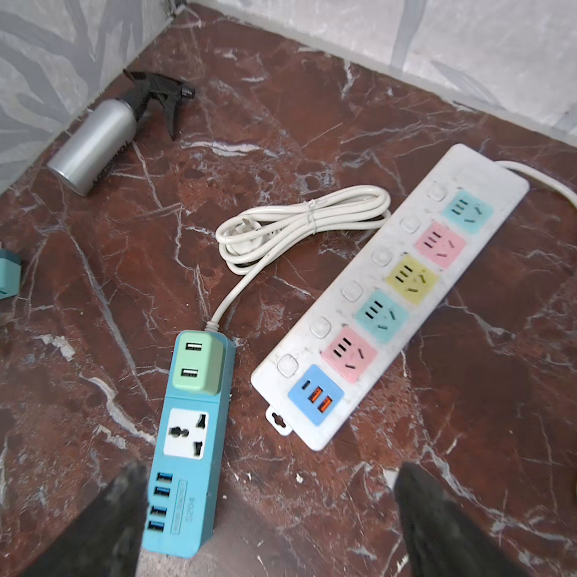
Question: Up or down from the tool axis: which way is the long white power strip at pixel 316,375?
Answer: down

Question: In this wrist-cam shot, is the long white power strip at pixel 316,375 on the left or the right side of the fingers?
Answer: right

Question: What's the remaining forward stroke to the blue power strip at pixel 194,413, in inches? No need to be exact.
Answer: 5 inches

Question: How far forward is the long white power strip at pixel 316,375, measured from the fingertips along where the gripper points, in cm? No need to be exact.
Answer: 15 centimetres

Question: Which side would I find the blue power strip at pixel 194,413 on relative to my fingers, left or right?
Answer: left

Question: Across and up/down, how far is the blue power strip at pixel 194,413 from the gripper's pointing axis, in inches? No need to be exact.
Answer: left by 2 inches and down by 5 inches

